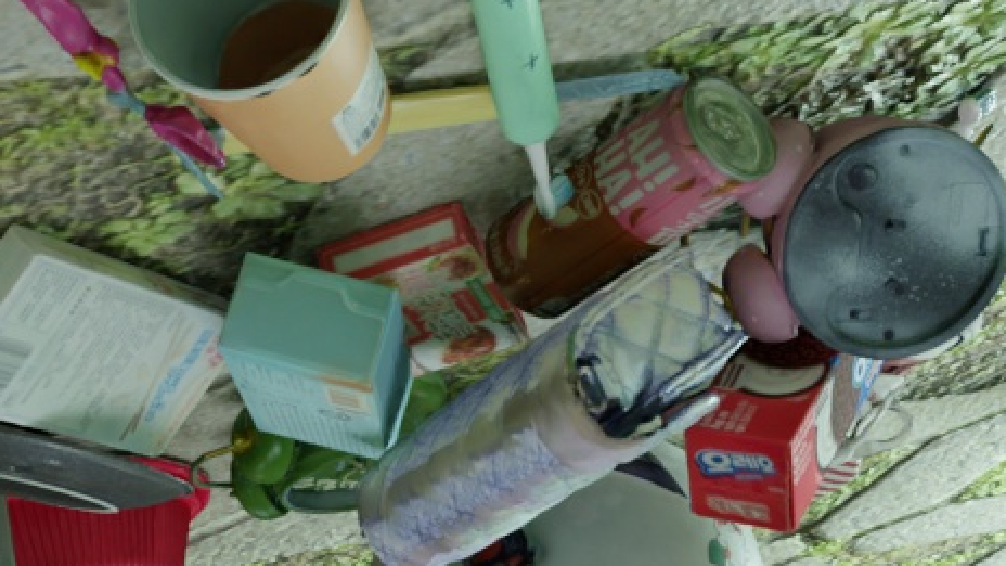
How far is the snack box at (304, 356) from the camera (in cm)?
97.9
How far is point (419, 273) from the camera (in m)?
1.01
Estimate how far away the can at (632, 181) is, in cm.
93.2
